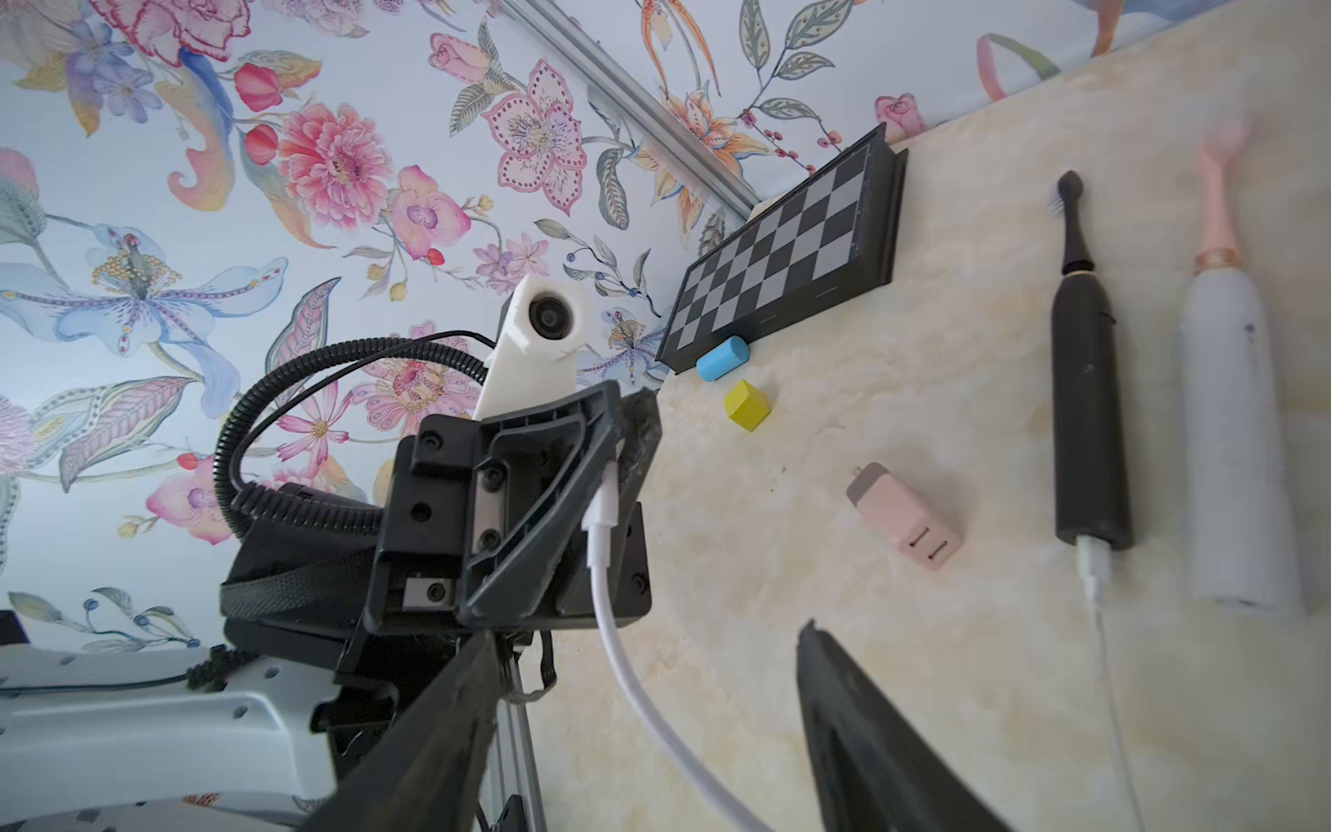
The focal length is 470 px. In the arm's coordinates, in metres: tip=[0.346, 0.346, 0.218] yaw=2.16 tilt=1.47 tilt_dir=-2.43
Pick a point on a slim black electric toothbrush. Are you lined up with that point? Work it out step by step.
Slim black electric toothbrush: pixel (1088, 404)
Going straight down, the gripper lands: below the picture
Error right in the picture ≈ 0.100 m
Error up in the picture ≈ 0.127 m
Picture right, in the arm's axes = (cos(yaw), sin(yaw)) = (cos(2.16), sin(2.16)) = (-0.556, 0.831)
Picture up, in the arm's axes = (-sin(yaw), cos(yaw)) = (-0.831, -0.556)
Move = error right · picture right + error up · picture up = 0.100 · (-0.556, 0.831) + 0.127 · (-0.831, -0.556) = (-0.161, 0.012) m
Target = tip + move = (0.346, 0.346) + (-0.161, 0.012) = (0.185, 0.358) m
Distance to move = √((-0.161)² + 0.012²) = 0.161 m
Lined up (within 0.02 m)? 0.161 ≥ 0.02, so no
